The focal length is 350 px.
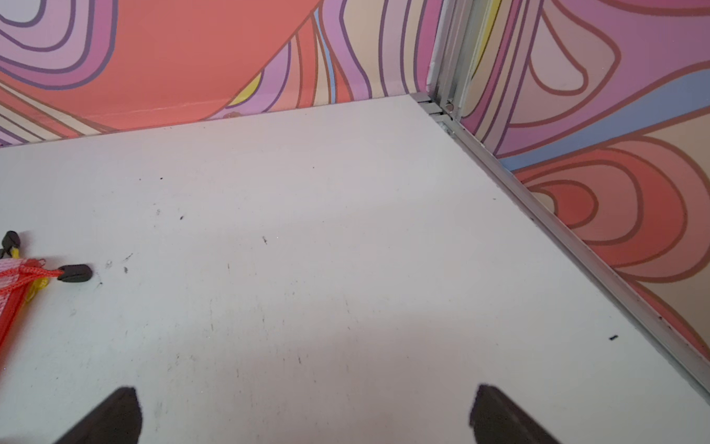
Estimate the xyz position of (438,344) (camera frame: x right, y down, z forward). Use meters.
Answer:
(0.048, 0.067, 0.219)

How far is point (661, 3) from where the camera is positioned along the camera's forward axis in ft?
0.795

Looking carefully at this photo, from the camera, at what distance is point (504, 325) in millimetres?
234

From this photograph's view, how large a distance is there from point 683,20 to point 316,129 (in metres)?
0.281

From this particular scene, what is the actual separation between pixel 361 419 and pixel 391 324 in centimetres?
5.5

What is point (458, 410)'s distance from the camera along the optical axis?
19.5 cm

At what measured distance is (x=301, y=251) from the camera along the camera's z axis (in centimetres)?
25.6

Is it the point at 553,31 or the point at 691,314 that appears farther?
the point at 553,31

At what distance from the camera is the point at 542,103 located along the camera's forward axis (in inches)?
13.22

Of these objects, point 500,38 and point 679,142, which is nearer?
point 679,142

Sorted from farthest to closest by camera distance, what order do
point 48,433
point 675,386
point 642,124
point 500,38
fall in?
point 500,38 → point 642,124 → point 675,386 → point 48,433

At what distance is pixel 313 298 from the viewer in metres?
0.230

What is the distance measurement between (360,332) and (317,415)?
0.167 feet

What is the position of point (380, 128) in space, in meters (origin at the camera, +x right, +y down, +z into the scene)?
(0.025, -0.098, 0.392)

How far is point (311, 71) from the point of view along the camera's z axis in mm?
418

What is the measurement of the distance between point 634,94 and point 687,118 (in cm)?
3.5

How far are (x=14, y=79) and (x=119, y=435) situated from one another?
415mm

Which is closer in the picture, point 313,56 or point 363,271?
point 363,271

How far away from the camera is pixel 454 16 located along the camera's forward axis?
0.412 meters

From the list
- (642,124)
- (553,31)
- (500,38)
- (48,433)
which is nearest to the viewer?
(48,433)

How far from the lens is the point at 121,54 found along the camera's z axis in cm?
33.6

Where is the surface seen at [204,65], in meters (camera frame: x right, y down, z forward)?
(-0.171, -0.164, 0.372)

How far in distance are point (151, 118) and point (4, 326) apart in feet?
0.838
